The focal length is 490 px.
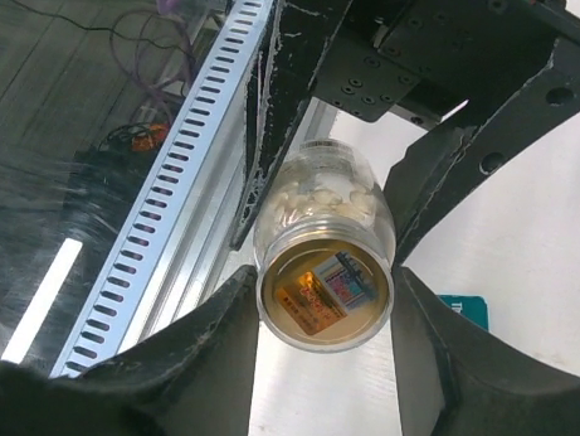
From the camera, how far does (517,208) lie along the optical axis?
1.167 ft

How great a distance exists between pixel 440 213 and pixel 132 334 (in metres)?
0.26

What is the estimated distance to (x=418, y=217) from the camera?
178 millimetres

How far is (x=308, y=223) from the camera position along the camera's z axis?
0.14 m

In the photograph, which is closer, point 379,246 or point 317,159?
point 379,246

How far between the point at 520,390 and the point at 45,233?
0.40 meters

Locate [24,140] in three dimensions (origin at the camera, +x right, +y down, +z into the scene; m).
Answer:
(-0.220, -0.064, 0.425)

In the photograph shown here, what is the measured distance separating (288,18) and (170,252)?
26.0 cm

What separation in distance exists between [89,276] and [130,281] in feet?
0.10

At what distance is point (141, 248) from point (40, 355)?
0.326 feet

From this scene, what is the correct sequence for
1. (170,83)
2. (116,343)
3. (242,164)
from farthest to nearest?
(170,83) > (242,164) > (116,343)

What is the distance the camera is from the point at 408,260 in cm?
35.0

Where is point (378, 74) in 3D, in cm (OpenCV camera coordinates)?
(3.4, -5.5, 18.8)

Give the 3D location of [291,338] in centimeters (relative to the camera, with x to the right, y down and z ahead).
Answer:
(0.1, 3.5, 14.3)

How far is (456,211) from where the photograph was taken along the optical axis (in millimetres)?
360

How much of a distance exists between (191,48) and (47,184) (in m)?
0.17

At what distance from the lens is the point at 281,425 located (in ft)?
1.05

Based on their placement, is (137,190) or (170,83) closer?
(137,190)

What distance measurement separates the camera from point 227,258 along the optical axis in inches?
14.51

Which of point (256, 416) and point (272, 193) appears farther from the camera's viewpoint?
point (256, 416)

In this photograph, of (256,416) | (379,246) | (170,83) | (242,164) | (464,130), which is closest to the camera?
(379,246)

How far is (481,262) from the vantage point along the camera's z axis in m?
0.34

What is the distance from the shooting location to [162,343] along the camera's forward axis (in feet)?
0.30
